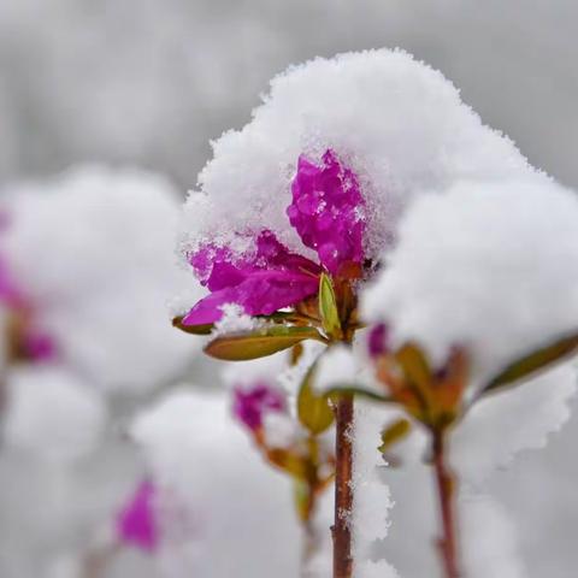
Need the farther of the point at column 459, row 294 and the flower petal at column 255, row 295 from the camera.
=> flower petal at column 255, row 295
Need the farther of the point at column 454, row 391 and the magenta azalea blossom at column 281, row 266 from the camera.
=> magenta azalea blossom at column 281, row 266
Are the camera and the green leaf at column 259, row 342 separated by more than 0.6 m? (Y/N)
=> N
